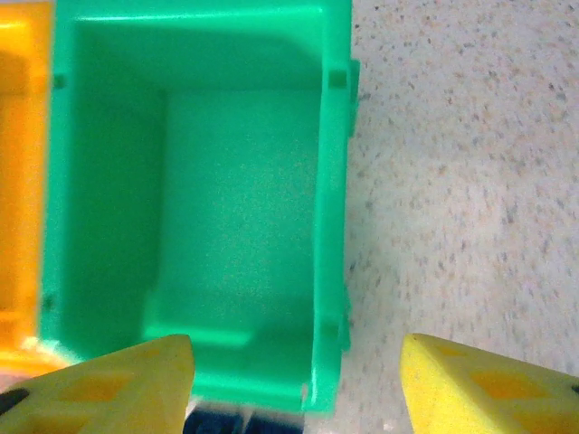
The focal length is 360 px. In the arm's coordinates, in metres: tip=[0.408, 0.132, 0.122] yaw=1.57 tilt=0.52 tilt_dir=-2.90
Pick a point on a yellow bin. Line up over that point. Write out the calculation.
Yellow bin: pixel (18, 181)
Where the gripper would land: (309, 321)
Offset right in the image ≈ -0.198 m
Offset up in the image ≈ 0.069 m
Image right, in the arm's axes = (cos(yaw), sin(yaw)) = (cos(1.57), sin(1.57)) = (0.001, 1.000)
Image up, in the arm's axes = (-sin(yaw), cos(yaw)) = (-1.000, 0.001)
Move = offset right × image right + offset up × image up = -0.198 × (0.001, 1.000) + 0.069 × (-1.000, 0.001) = (-0.069, -0.198) m
Target = tip + move = (0.408, 0.132) + (-0.069, -0.198) = (0.339, -0.066) m
Length of the move = √((-0.069)² + (-0.198)²) = 0.210 m
Lined up before moving (within 0.02 m)? 0.210 ≥ 0.02, so no
